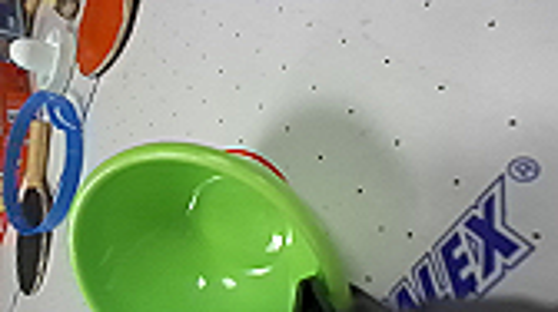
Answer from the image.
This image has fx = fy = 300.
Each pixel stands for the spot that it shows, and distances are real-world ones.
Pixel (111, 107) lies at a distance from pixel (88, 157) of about 73 mm.
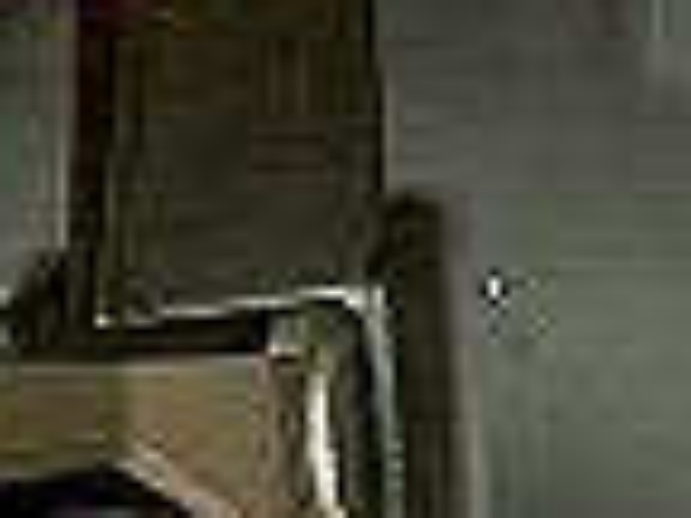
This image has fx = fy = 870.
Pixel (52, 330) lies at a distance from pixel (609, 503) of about 314 mm.
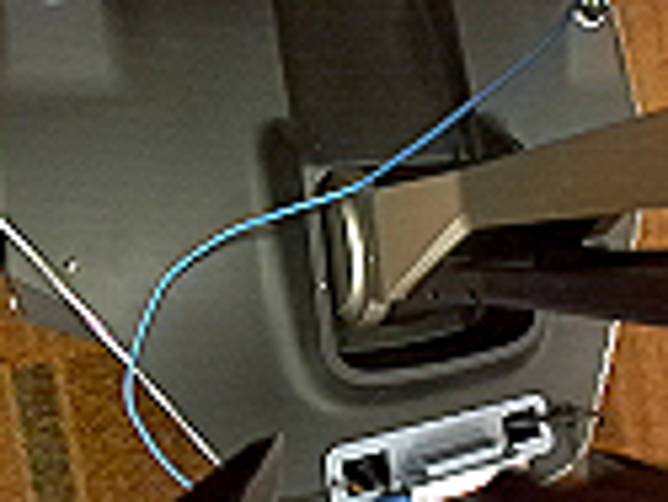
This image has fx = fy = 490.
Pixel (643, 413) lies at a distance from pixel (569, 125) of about 715 mm.
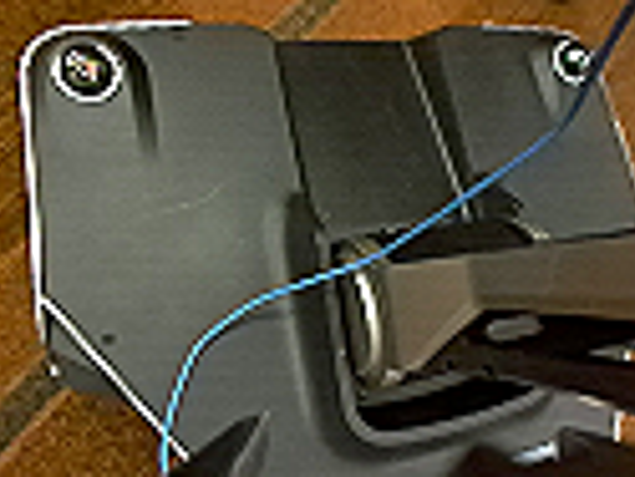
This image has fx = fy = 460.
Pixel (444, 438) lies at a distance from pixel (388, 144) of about 312 mm.
